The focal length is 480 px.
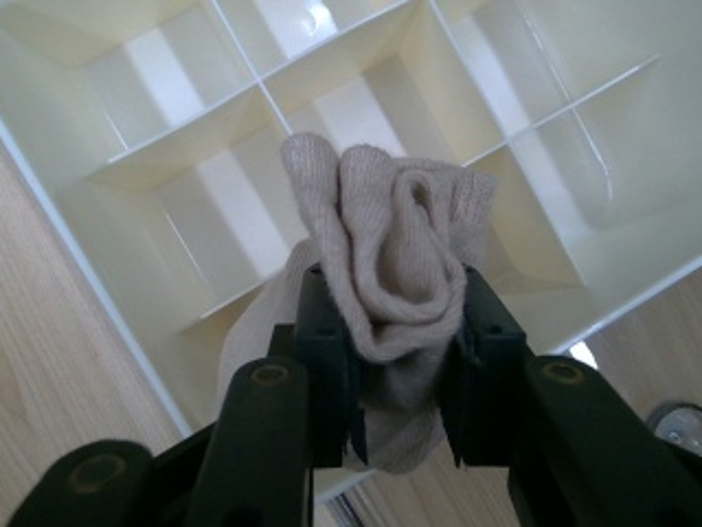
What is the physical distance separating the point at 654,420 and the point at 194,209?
0.749 feet

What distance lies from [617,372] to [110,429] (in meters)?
0.227

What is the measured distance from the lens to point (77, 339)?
19.8 cm

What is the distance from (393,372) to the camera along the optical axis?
0.269ft

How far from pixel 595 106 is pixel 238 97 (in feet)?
0.483

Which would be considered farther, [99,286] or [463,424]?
[99,286]

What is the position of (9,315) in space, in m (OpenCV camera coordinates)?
(-0.141, 0.021, 0.195)

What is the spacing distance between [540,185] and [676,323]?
0.094 meters

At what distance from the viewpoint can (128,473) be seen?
0.175 feet

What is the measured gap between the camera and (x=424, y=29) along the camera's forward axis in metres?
0.170

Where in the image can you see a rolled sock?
(395, 279)

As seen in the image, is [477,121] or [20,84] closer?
[20,84]

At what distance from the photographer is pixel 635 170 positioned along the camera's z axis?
0.197 m

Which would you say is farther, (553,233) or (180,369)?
(553,233)

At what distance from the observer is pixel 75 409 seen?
0.649ft

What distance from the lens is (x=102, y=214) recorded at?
14.7cm

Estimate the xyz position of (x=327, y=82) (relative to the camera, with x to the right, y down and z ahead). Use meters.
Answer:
(-0.009, -0.072, 0.191)

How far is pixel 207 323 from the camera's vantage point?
0.181m
